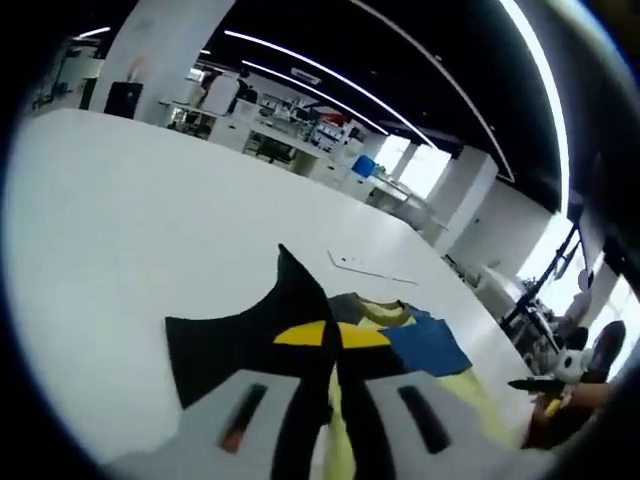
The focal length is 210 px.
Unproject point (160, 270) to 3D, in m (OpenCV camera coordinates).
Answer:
(-0.204, 0.044, 0.192)

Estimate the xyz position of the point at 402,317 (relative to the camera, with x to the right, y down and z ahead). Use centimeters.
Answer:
(13.6, 15.4, 34.9)

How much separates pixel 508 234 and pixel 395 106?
4.343 meters

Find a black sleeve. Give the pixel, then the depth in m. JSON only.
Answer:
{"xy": [226, 350], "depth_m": 0.154}

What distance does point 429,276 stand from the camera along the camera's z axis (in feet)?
2.096

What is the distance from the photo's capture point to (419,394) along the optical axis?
47mm

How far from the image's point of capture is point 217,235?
309mm

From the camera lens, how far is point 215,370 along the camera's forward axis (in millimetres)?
128

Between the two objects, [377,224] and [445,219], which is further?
[445,219]

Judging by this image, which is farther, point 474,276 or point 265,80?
point 265,80

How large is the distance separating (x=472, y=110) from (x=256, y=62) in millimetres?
5827

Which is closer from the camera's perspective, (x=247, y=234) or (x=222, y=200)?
(x=247, y=234)

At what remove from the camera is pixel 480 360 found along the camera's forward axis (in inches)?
13.16

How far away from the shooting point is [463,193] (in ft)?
12.444

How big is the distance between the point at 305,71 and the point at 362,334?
671.0 centimetres

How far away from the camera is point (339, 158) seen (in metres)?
2.426

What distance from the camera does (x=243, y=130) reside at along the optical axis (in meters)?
1.815

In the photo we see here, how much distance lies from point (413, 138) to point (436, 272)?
671.6 centimetres
